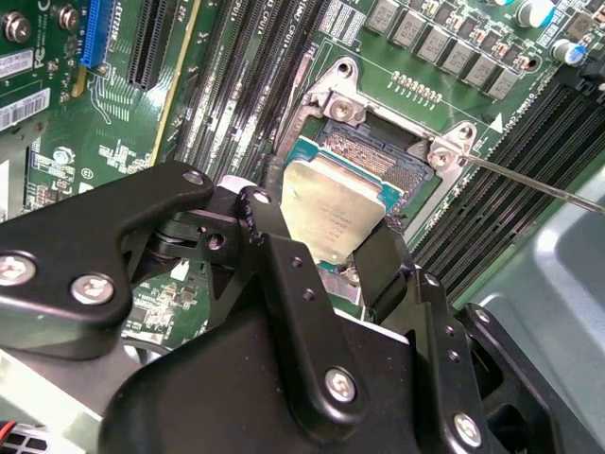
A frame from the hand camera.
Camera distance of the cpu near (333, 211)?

Looks like 14.5cm.

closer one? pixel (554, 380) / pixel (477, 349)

Pixel (477, 349) is nearer the lens.

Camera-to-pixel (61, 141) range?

15.7cm.

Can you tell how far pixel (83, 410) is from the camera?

5.4cm or so.

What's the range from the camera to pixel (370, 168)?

That's 15.9cm.

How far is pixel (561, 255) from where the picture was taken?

About 16.8cm.

